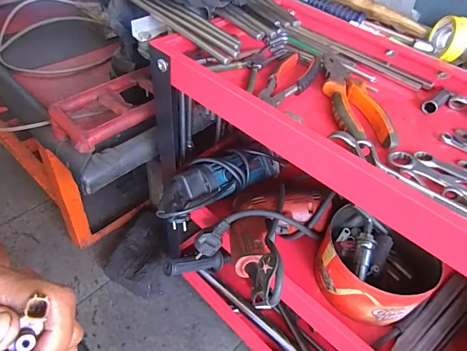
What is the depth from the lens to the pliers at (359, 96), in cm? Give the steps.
Edges: (324, 55), (392, 148)
Real size parallel to the image plane ~ 13.8 cm
Apparent size = sqrt((392 - 324)**2 + (148 - 55)**2) = 115 px
Focal length ~ 360 px
Distance = focal length * real size / apparent size = 360 * 13.8 / 115 = 43.2 cm
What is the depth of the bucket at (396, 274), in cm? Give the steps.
Edges: (328, 225), (433, 292)
Real size parallel to the image plane ~ 17.6 cm
Apparent size = sqrt((433 - 328)**2 + (292 - 225)**2) = 125 px
Distance = focal length * real size / apparent size = 360 * 17.6 / 125 = 50.7 cm
